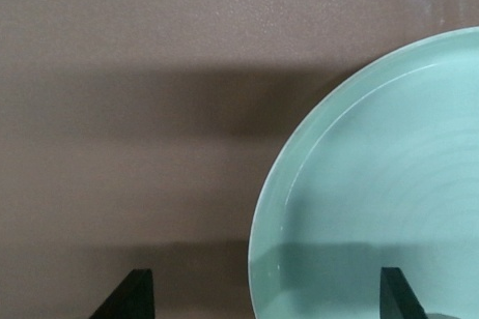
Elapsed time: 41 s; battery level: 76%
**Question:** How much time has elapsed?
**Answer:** The elapsed time is 41 s.

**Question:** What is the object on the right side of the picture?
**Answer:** It is a pale green plate, partly cut off by the edge of the picture.

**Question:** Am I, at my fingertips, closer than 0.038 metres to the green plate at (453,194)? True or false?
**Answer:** false

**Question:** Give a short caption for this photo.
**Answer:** Plate on a brown surface beside a gripper

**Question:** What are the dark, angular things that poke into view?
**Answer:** The gripper's fingers

